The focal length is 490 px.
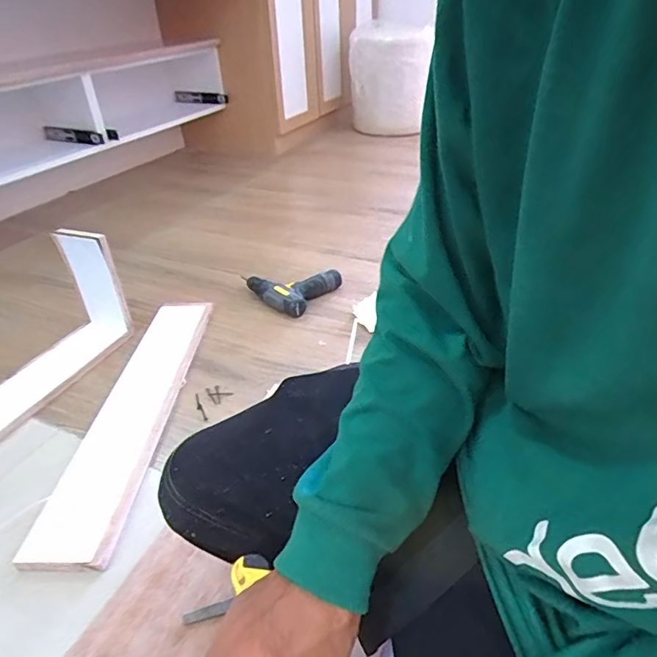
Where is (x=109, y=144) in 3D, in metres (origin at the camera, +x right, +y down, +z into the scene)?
(-0.750, -0.632, 1.670)

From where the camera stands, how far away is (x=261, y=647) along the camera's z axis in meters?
0.293

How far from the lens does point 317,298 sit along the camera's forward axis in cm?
116.1

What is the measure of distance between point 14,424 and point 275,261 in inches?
28.90

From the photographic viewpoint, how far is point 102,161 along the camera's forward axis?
1.731 meters

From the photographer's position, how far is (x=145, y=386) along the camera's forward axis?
91.4 centimetres

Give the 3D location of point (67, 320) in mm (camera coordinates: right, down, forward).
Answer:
(-644, -21, 1200)

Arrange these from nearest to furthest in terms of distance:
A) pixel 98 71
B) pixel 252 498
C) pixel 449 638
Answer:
pixel 449 638 → pixel 252 498 → pixel 98 71

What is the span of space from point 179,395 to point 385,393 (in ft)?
2.144

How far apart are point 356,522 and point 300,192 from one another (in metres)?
1.766

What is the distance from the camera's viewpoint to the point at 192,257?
1385 millimetres

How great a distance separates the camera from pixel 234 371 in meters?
0.985

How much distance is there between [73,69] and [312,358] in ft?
3.935

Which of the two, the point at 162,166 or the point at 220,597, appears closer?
the point at 220,597

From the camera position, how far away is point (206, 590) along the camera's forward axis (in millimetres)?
597

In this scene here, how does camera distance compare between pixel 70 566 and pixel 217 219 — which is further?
pixel 217 219

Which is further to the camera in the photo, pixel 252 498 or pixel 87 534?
pixel 87 534

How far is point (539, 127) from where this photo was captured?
22.5 cm

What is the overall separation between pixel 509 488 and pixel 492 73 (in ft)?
0.844

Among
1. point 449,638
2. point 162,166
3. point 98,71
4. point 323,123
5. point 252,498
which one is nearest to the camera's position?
point 449,638

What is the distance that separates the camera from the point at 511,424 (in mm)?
364

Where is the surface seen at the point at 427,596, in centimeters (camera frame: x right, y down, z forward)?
(7.3, 19.8, 36.0)

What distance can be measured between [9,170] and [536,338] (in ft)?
5.044
